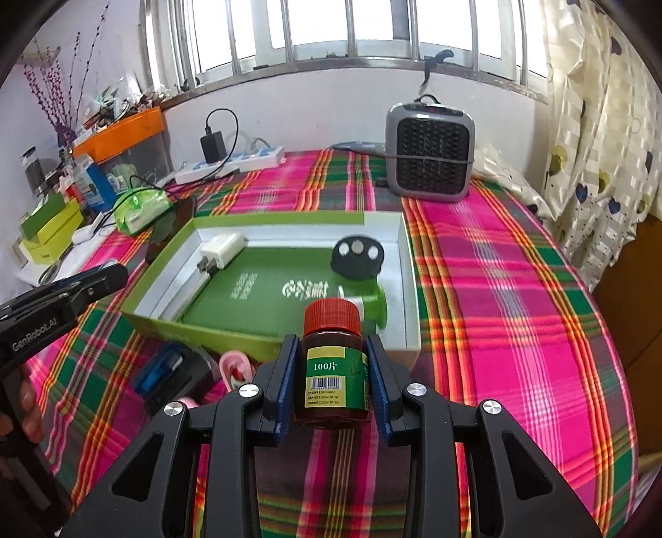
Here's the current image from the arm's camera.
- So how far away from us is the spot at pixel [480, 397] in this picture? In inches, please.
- It's roughly 5.3 in from the lens.
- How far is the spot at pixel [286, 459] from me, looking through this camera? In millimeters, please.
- The camera is 121 mm from the spot at pixel [286, 459].
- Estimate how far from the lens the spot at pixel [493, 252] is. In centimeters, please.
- Somewhere near 23.6 cm.
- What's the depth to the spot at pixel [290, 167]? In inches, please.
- 17.9 in, roughly.
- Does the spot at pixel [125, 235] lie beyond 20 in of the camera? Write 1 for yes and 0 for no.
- 0
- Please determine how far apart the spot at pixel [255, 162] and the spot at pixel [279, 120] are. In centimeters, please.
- Estimated: 15.1 cm.
